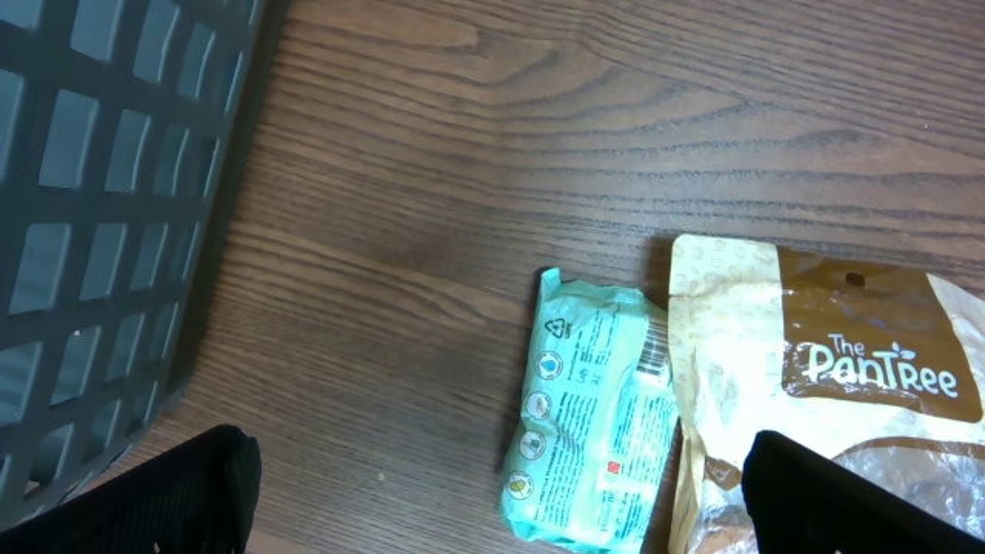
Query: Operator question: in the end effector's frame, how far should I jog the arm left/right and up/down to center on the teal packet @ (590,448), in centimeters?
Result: You'd move 4.4 centimeters right and 9.7 centimeters down.
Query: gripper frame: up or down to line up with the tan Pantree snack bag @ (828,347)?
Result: Shift down.
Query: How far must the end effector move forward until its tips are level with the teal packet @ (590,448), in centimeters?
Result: About 9.8 centimeters along the axis.
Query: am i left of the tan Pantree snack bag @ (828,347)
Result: Yes.
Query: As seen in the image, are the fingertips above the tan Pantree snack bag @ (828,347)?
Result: No.
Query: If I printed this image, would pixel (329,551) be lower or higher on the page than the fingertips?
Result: In the image, pixel (329,551) appears lower than the fingertips.
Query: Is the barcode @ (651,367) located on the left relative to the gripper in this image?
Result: No.
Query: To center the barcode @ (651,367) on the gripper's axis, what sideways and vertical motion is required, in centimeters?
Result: Move 7.2 centimeters right and 6.4 centimeters down.
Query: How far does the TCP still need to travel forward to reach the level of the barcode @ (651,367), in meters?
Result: Close to 0.115 meters.
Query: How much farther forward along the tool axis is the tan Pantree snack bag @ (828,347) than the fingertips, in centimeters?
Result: Around 9.1 centimeters forward.
